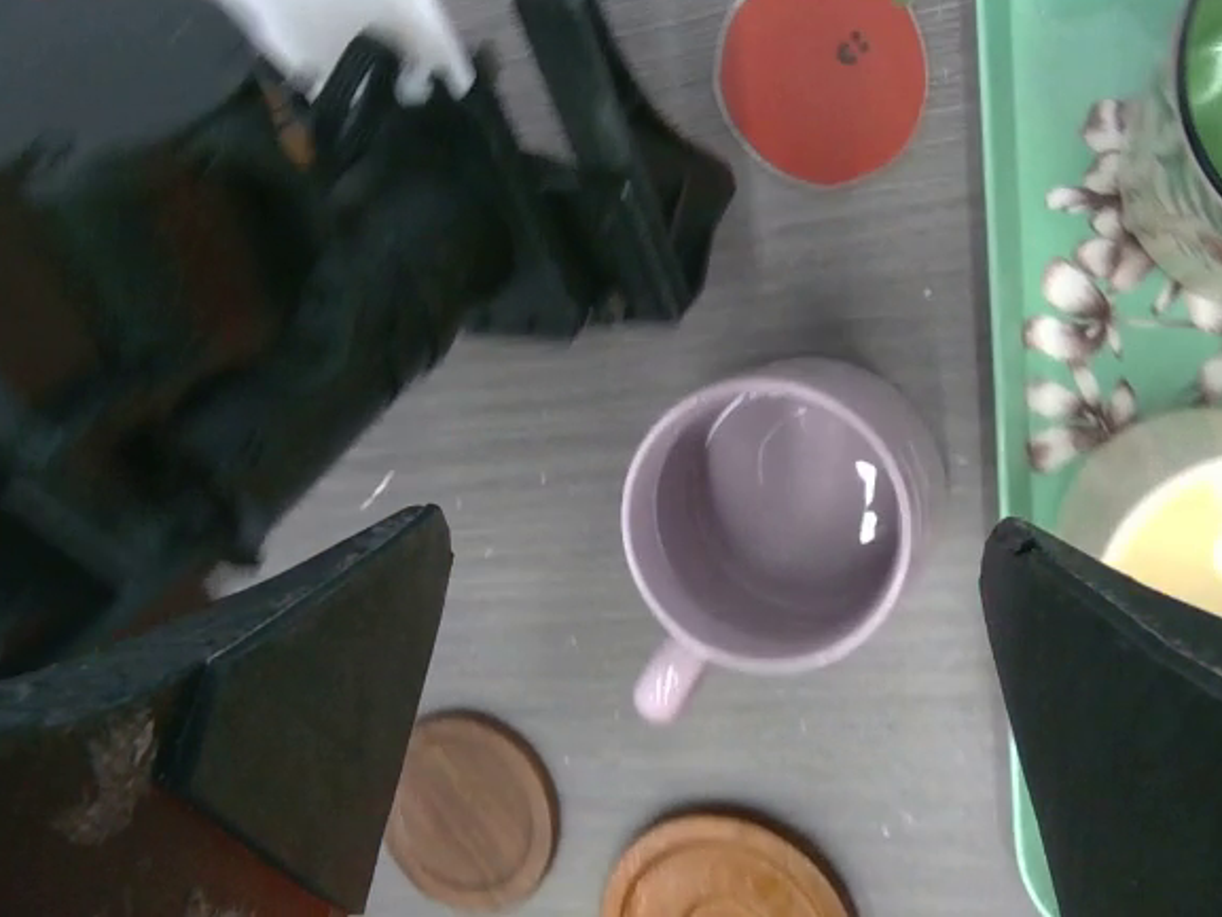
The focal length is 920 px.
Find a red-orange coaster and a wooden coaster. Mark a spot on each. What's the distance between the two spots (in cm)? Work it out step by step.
Red-orange coaster: at (822, 49), depth ~ 34.7 cm
Wooden coaster: at (710, 865), depth ~ 37.1 cm
Difference across the image ~ 32.5 cm
Depth difference = 37.1 - 34.7 = 2.4 cm
Straight-line distance = sqrt(difference across the image**2 + depth difference**2) = sqrt(32.5**2 + 2.4**2) = 32.6 cm
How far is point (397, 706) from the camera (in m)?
0.126
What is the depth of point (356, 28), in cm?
22.7
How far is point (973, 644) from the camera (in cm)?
34.5
